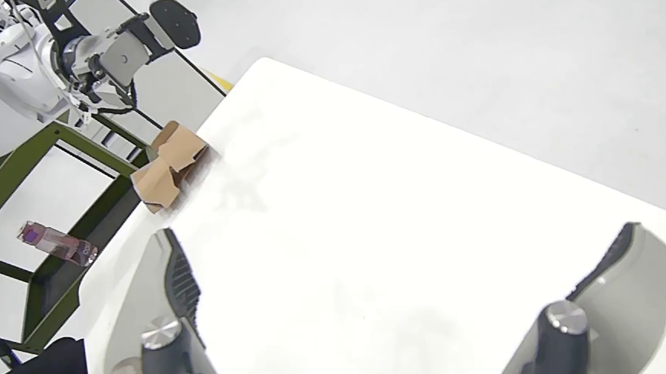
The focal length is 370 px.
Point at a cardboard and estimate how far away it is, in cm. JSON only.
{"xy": [178, 147], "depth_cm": 65.2}
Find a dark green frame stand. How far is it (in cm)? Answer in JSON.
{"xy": [53, 285], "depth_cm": 98.6}
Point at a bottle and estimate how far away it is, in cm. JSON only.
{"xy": [79, 252], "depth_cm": 97.1}
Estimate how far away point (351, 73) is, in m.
1.68
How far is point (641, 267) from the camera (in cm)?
7.8
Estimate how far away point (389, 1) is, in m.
1.83
